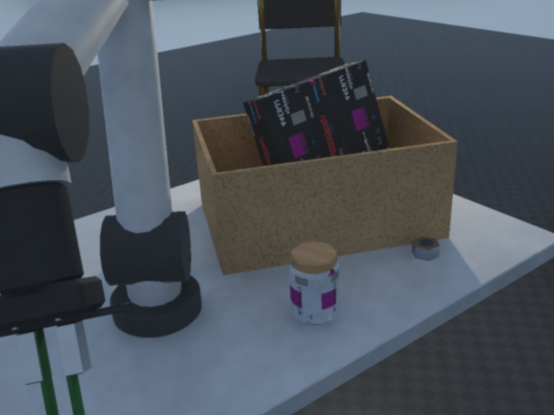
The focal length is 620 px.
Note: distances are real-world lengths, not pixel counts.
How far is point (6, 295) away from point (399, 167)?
638 mm

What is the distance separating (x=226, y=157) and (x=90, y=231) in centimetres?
28.0

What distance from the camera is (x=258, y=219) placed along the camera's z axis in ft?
3.085

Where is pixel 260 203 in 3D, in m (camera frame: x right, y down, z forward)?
(-0.025, -0.006, 0.929)

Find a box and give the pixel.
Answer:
[318, 117]

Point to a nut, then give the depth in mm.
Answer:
(425, 248), 971 mm

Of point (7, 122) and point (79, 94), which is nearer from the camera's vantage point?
point (7, 122)

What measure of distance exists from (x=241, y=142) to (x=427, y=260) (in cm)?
40.3

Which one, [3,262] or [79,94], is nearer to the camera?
[3,262]

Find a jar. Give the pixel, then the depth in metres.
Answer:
(314, 283), 0.809 metres

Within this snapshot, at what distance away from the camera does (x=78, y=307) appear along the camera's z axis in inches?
18.44

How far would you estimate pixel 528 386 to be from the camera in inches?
67.37

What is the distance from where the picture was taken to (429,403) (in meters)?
1.670

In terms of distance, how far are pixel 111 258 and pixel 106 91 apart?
212mm

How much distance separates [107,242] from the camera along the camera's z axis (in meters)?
0.797

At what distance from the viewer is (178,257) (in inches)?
31.41

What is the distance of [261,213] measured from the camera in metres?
0.937

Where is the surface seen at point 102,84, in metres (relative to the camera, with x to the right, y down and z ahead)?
(-0.217, -0.154, 0.774)

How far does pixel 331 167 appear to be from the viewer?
0.931m

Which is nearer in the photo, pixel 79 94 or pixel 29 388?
pixel 79 94
